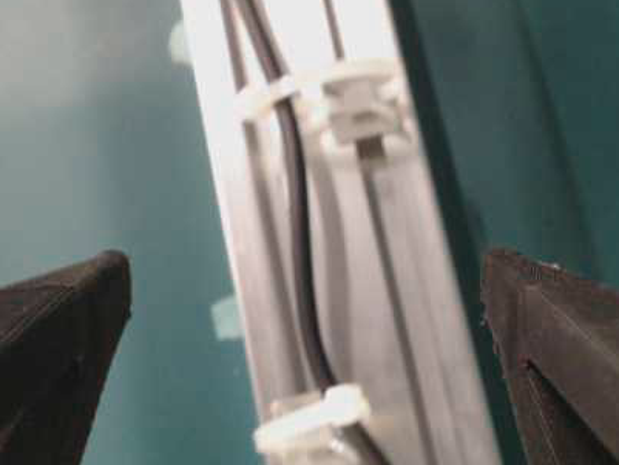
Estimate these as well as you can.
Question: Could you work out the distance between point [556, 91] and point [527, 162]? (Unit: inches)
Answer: 1.0 inches.

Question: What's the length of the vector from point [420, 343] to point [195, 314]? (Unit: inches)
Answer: 2.9 inches.

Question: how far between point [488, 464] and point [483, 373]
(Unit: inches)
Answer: 1.4 inches.

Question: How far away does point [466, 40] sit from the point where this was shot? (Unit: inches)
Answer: 12.6 inches.

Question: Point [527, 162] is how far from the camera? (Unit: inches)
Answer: 12.0 inches.

